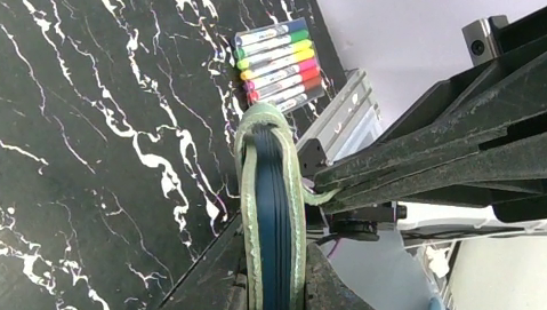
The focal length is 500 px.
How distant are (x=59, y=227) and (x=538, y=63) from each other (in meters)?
0.344

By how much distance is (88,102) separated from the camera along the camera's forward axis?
1.331 ft

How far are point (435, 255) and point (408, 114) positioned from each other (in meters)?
0.838

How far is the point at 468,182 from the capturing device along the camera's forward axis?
142 millimetres

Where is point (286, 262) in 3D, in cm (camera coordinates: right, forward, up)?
(0.3, 10.5, -2.3)

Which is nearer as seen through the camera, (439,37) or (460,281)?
(439,37)

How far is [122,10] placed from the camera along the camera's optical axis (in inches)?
17.43

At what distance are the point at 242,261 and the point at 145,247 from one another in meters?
0.340

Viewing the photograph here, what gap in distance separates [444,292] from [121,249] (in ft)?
2.604

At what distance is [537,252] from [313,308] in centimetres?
312.0

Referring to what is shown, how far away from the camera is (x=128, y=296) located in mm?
413

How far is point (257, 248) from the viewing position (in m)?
0.105

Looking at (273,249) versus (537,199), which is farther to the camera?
(537,199)

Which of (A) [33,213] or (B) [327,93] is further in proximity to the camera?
(B) [327,93]

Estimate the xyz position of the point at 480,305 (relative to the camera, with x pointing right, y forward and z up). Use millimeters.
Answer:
(1168, 2707, -850)

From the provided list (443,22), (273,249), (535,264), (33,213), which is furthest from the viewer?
(535,264)

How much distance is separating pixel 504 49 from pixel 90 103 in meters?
0.322

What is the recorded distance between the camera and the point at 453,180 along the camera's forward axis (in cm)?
14.2

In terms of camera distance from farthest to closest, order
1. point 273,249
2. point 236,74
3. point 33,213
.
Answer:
point 236,74, point 33,213, point 273,249

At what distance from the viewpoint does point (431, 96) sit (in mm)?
184

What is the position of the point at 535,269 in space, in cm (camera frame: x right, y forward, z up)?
(147.7, 270.5, -64.3)

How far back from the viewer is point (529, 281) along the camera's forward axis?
2.672 metres

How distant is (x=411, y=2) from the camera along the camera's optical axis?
681 mm
